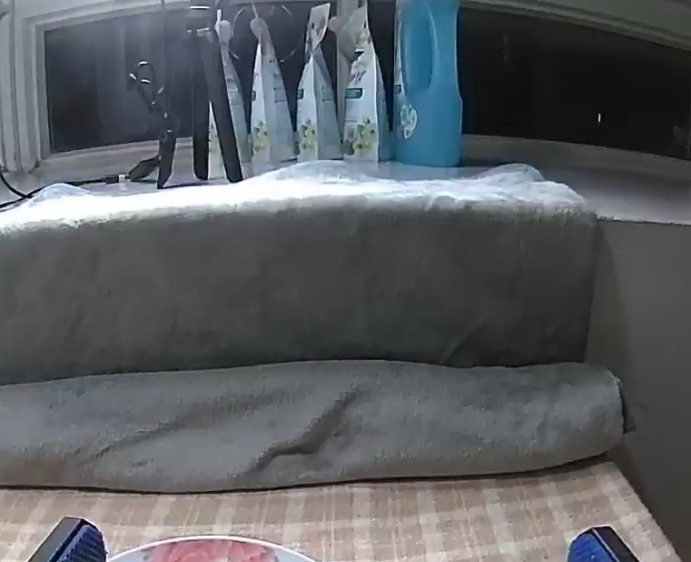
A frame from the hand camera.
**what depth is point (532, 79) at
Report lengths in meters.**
In this image, the depth of point (532, 79) is roughly 1.132 meters.

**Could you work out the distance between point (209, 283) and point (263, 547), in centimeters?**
In the real scene, point (209, 283) and point (263, 547) are separated by 19.1 centimeters, point to point.

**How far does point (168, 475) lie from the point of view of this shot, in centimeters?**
The estimated depth of point (168, 475) from the camera is 37.1 centimeters.

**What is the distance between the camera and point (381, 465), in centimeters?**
From the lens, point (381, 465) is about 38.4 centimeters away.

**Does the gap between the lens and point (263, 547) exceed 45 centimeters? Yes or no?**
No

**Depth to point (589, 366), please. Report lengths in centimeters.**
Along the camera's viewing axis, point (589, 366) is 41.5 centimeters out.

